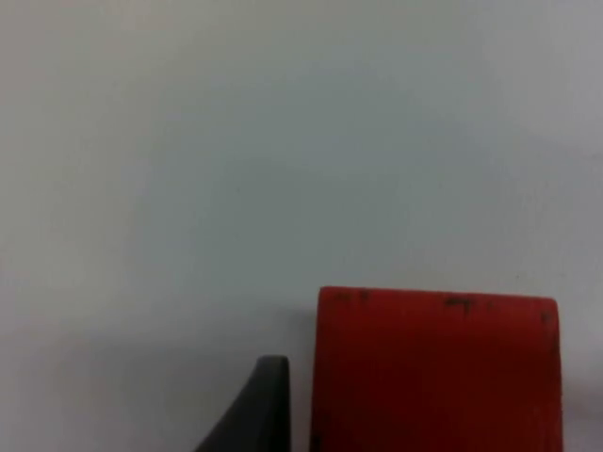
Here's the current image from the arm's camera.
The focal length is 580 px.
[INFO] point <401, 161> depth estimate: 170 millimeters
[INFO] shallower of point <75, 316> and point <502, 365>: point <502, 365>
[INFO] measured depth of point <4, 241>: 189 millimeters
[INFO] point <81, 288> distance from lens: 181 millimeters
